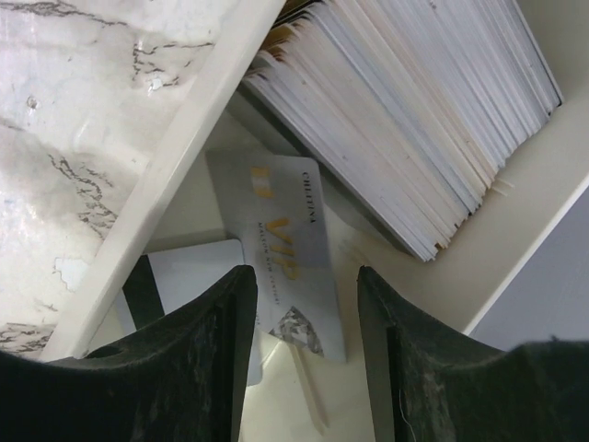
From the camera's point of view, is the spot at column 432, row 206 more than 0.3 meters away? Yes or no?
no

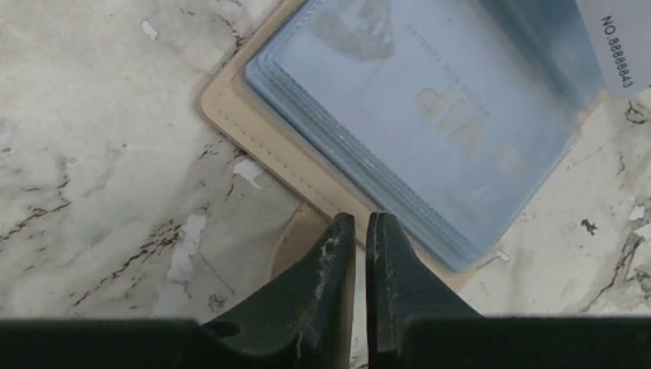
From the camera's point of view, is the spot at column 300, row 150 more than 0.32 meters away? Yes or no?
no

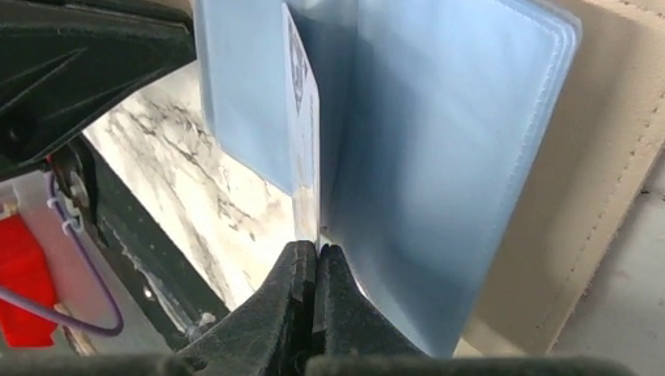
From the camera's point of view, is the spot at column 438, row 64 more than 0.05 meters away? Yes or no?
yes

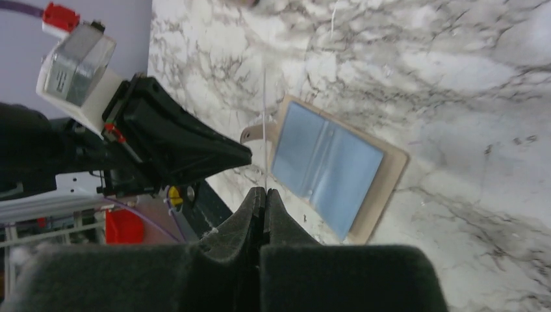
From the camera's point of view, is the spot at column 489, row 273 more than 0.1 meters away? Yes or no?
yes

